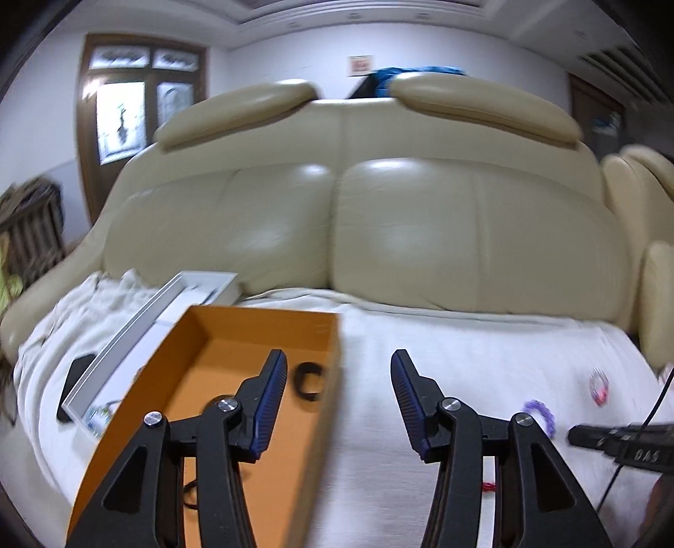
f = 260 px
Relative to the camera, point column 252, row 282 sits at a depth of 442 mm.
From the look of it, point column 324, row 486 is 172 mm from the camera.
Comparing point column 532, row 188 and point column 503, row 379, the more distant object is point column 532, row 188.
From where the picture was taken, point column 182, row 141 is about 570 mm away.
Measured point to point, point column 252, row 282 and point column 503, row 379 are 415 mm apart.
In this image, the depth of point column 221, row 319 is roughly 300 mm.
